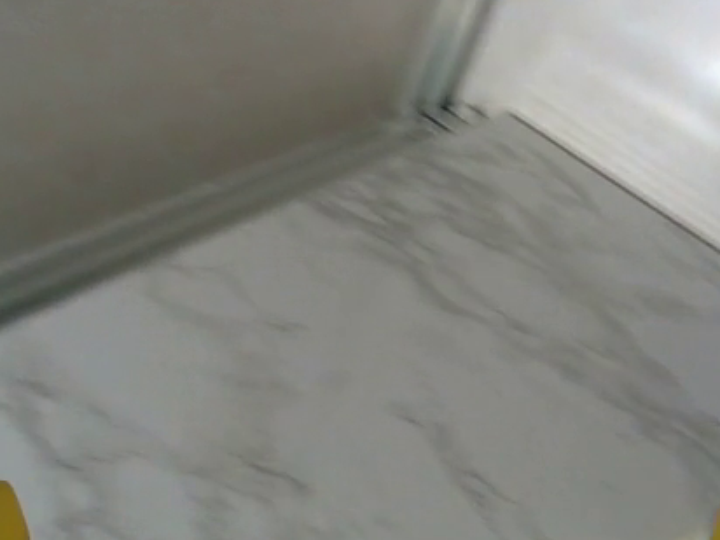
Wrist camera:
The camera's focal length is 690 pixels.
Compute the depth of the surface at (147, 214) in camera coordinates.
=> Approximately 41 centimeters.
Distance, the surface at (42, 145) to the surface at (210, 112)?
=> Approximately 11 centimeters.
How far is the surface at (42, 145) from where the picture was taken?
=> Approximately 35 centimeters.
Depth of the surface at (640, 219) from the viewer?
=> Approximately 53 centimeters.
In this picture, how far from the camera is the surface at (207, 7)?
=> Approximately 38 centimeters.
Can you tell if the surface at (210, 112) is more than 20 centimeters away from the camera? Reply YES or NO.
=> YES.
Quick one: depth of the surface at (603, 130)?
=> Approximately 56 centimeters.
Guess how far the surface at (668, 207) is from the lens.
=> Approximately 55 centimeters.
